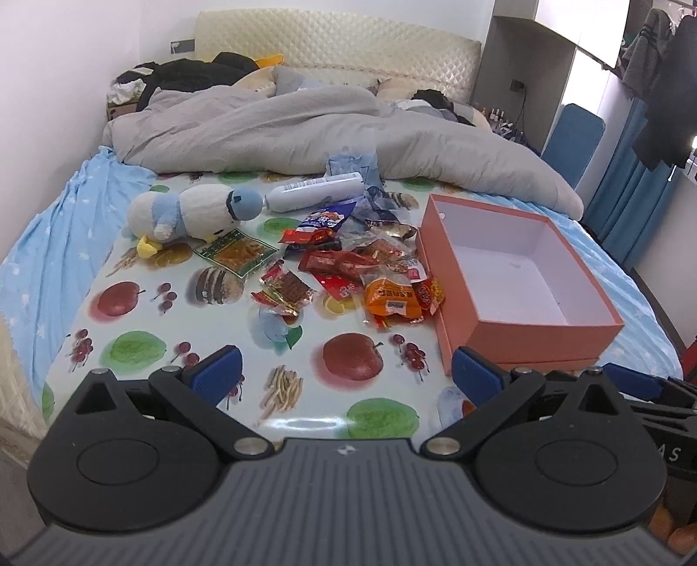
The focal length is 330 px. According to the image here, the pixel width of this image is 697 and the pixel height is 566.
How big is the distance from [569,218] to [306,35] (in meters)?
1.716

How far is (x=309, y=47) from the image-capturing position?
161.1cm

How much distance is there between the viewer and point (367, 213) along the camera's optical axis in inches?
27.44

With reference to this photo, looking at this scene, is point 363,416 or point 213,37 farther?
point 213,37

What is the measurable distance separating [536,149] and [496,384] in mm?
2258

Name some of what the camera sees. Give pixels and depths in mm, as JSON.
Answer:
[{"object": "plush penguin", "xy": [192, 213], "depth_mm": 530}, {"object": "empty pink box", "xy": [540, 335], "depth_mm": 387}, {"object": "grey duvet", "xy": [305, 130], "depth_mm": 835}, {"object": "fruit-print sheet", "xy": [174, 322], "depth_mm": 447}, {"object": "orange packet", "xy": [392, 298], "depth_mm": 517}, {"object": "white bottle", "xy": [314, 191], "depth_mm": 693}]

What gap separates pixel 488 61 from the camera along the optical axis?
1.713 m

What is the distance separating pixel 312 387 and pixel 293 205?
0.417m

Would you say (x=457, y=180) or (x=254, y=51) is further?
(x=254, y=51)

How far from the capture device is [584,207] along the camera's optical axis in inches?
82.60

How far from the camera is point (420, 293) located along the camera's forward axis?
1.814 feet

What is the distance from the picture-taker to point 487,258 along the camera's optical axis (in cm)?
68.6

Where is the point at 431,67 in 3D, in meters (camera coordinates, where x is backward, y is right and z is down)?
(-1.744, 0.536, -1.317)

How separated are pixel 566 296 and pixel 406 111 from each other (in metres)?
0.942

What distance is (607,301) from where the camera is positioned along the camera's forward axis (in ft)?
1.446

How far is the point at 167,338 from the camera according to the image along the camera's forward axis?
1.381 feet

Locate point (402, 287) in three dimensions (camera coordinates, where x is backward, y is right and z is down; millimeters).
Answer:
(-533, 89, 23)

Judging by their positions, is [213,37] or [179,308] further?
[213,37]
